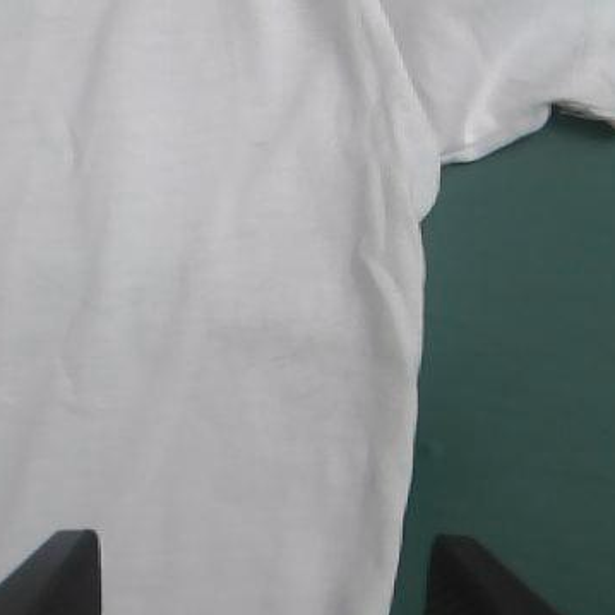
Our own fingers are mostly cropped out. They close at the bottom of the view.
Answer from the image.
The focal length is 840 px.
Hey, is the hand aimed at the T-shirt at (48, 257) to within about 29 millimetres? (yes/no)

No

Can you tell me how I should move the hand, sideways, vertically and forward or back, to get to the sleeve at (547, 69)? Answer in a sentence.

You'd move 82 millimetres right, 68 millimetres up and 156 millimetres forward.

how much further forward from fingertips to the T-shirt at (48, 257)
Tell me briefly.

Looks like 145 millimetres.

